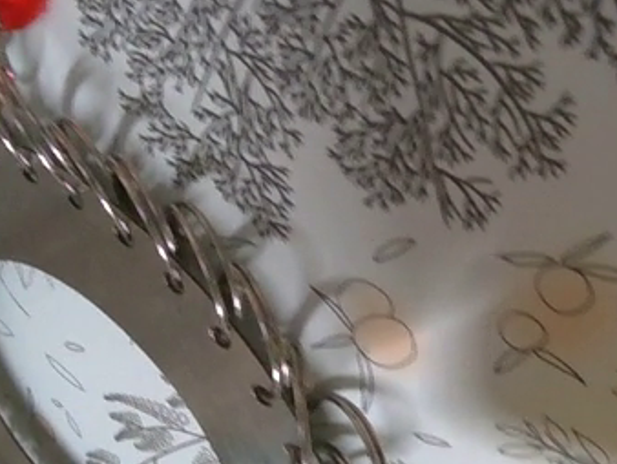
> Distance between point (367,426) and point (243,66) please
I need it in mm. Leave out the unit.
59
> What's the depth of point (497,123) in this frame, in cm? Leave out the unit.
7.7
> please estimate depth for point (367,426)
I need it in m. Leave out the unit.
0.115
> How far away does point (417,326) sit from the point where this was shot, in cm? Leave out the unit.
9.8
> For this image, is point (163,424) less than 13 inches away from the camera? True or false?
True
